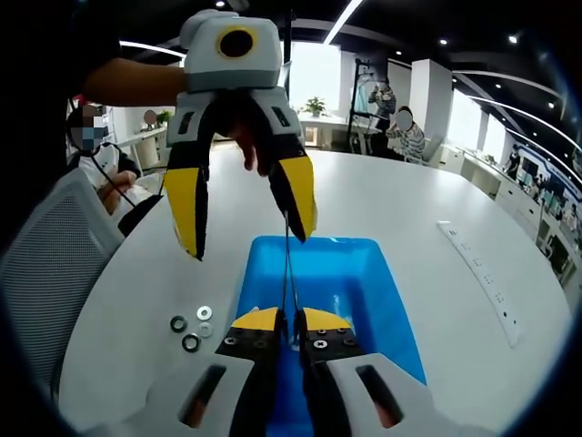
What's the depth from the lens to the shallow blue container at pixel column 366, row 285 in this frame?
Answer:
0.177 m.
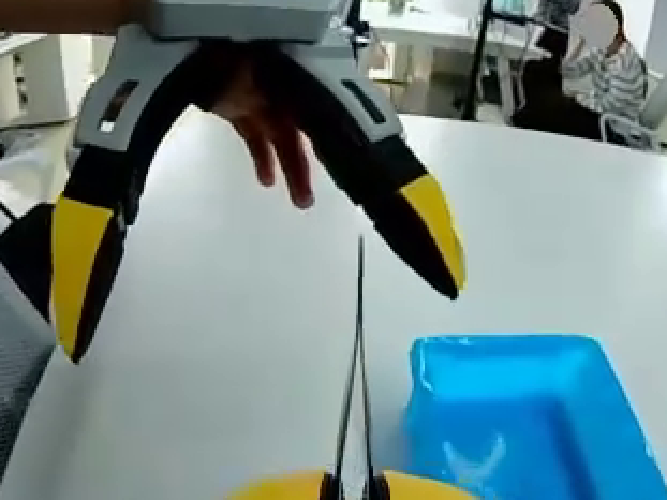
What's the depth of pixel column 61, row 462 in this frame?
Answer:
0.206 m.
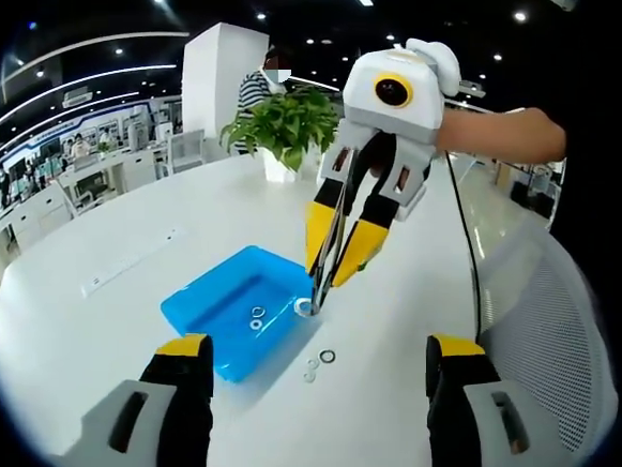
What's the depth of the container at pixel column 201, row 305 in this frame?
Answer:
0.262 m.
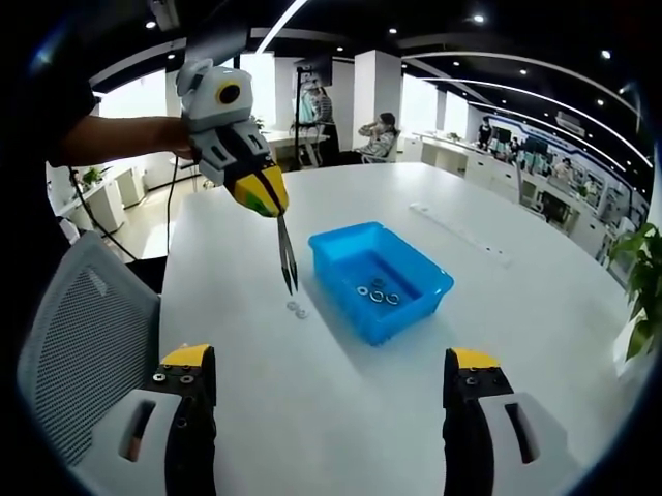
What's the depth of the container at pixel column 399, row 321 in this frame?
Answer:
0.204 m.
